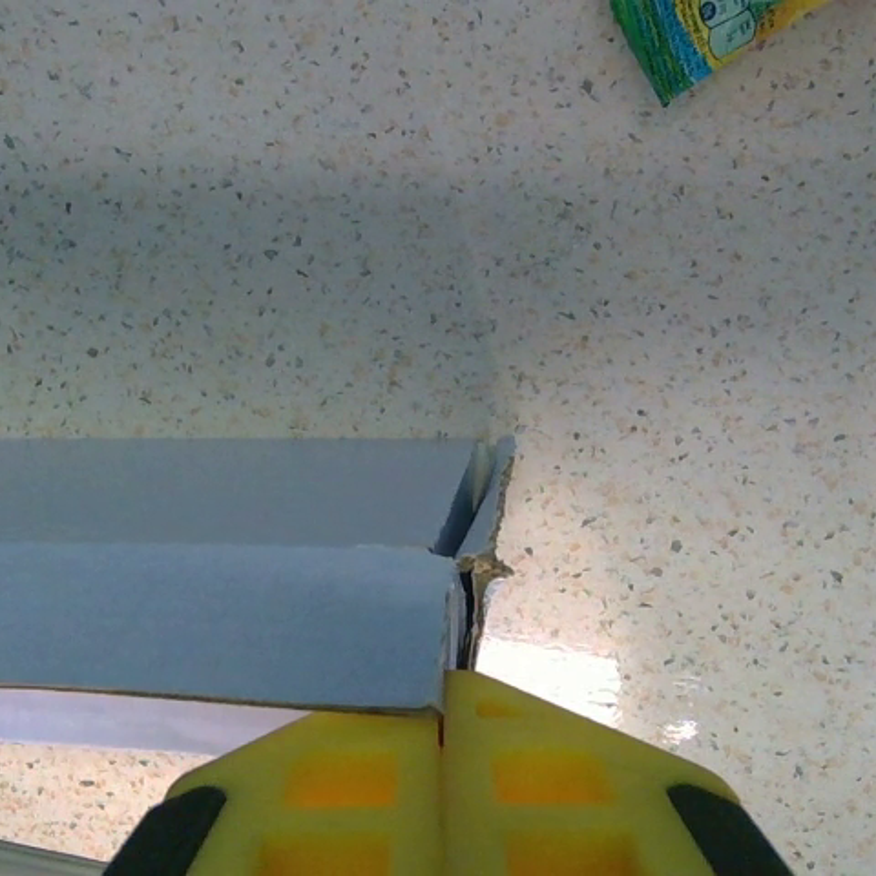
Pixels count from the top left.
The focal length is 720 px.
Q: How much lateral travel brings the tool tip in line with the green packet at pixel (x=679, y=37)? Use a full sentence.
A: I need to move sideways to line up with the green packet at pixel (x=679, y=37), and the move is 0.063 metres to the right.
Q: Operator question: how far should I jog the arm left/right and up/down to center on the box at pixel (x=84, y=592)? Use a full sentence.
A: Relative to where the gripper currently aims, the box at pixel (x=84, y=592) lies 0.049 metres to the left and 0.011 metres up.
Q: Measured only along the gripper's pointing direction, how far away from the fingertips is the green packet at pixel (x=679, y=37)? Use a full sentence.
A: The approach depth from the fingertips to the green packet at pixel (x=679, y=37) is about 0.148 metres.
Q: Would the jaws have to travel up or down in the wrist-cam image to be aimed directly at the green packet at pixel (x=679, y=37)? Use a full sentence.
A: To aim directly at the green packet at pixel (x=679, y=37), the end effector must shift, in its own camera frame, up.
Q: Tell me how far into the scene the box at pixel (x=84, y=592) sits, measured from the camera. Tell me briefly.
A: The depth of the box at pixel (x=84, y=592) is 0.097 metres.
